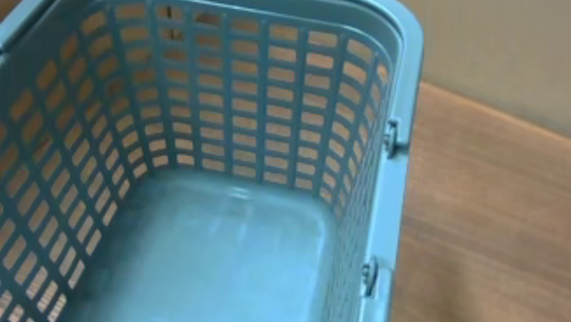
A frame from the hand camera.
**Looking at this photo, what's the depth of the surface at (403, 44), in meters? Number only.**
0.421

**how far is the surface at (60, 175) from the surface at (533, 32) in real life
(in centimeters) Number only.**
57.1

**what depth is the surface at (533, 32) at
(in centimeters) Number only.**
69.7

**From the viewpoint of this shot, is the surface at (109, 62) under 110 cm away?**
yes

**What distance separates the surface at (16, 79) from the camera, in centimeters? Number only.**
42.2

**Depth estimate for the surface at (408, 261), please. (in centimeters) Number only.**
61.9

